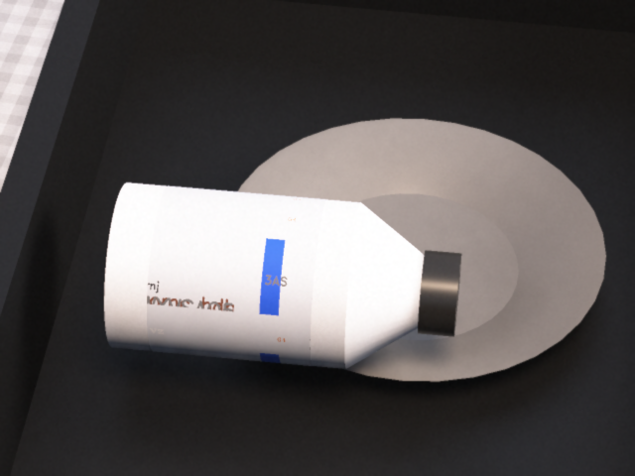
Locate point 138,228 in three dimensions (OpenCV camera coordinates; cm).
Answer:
(-6.2, -0.3, 78.0)

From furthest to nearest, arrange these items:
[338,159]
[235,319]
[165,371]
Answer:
1. [338,159]
2. [165,371]
3. [235,319]

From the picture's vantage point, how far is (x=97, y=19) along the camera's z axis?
87.8 centimetres

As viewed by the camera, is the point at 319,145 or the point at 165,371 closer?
the point at 165,371

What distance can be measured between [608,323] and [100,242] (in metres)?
0.20

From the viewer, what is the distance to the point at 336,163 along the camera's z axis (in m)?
0.90

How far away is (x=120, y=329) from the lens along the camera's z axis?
78.7 centimetres

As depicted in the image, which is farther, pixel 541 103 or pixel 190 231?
pixel 541 103

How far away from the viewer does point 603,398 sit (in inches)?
32.56

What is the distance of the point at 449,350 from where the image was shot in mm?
828

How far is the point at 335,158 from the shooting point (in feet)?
2.96

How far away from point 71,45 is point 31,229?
0.10 m

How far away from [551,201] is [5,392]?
24.0 centimetres

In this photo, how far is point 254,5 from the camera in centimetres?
99.7

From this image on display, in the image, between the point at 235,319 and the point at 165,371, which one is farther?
the point at 165,371

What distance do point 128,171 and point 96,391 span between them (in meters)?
0.12

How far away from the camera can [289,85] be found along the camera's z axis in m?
0.96

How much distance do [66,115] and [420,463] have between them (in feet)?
0.60

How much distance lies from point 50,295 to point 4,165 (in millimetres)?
102

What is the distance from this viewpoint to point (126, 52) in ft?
3.13

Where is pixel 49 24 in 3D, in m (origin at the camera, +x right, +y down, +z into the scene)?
(-0.118, -0.094, 0.988)

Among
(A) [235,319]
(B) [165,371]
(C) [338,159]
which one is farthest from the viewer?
(C) [338,159]

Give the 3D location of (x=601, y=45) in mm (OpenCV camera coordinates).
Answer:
(125, -85, 982)
